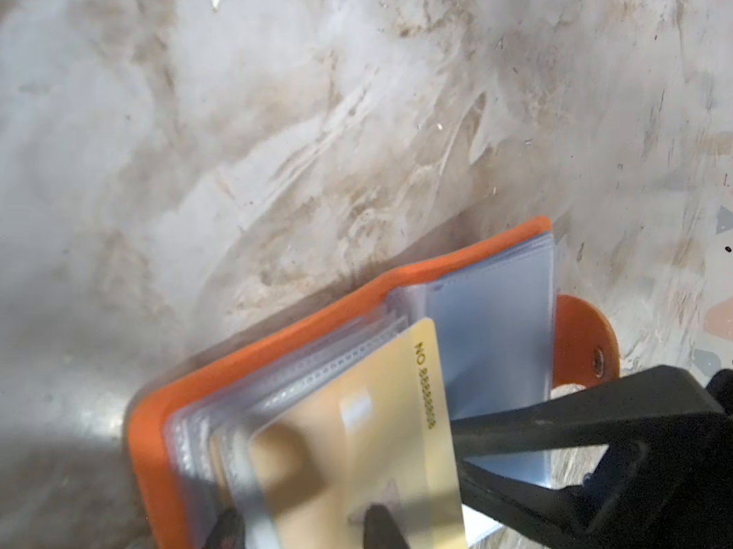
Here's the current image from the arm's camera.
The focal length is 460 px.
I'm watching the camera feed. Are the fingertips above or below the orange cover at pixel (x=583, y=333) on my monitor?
In the photo, the fingertips are below the orange cover at pixel (x=583, y=333).
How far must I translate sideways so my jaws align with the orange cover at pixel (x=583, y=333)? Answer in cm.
About 10.5 cm to the right.
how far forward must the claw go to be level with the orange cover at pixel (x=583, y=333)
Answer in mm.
About 80 mm, forward only.
